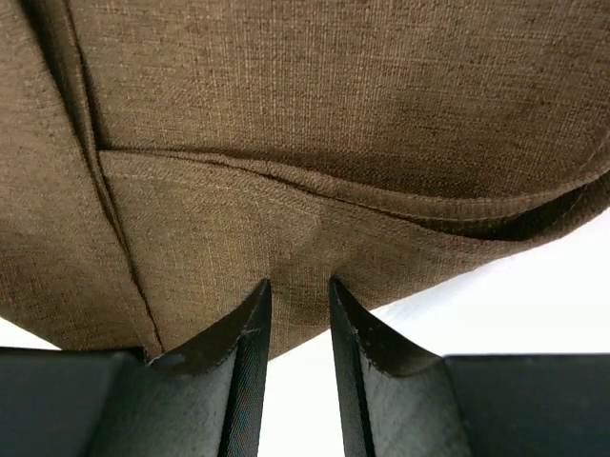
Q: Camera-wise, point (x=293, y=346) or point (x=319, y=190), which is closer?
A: Going with point (x=319, y=190).
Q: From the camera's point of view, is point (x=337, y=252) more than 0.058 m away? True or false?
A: True.
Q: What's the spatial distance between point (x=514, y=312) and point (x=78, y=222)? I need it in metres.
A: They're about 0.176 m apart.
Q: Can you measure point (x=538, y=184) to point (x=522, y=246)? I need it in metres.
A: ~0.021 m
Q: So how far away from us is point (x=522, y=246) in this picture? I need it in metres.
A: Point (x=522, y=246) sits about 0.121 m away.
